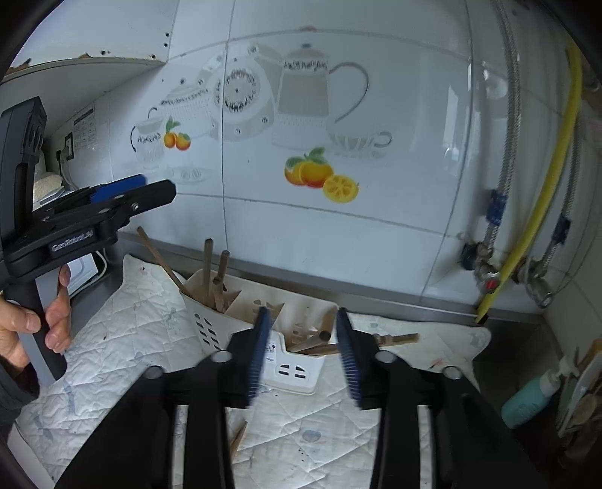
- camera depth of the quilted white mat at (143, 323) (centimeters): 36.9
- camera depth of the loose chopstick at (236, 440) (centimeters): 22.2
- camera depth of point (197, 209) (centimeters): 36.5
